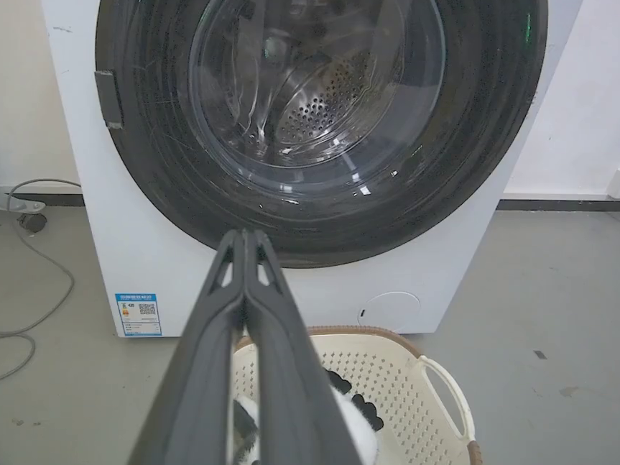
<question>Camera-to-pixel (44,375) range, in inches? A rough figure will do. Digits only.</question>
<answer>22</answer>
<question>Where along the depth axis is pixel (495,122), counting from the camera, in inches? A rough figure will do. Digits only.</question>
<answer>18</answer>
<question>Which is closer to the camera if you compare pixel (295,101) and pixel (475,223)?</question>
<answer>pixel (295,101)</answer>
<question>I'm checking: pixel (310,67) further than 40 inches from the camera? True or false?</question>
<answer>false</answer>
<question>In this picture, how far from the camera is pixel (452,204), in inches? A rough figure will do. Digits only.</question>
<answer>21</answer>
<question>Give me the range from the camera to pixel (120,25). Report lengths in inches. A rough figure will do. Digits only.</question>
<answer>13</answer>
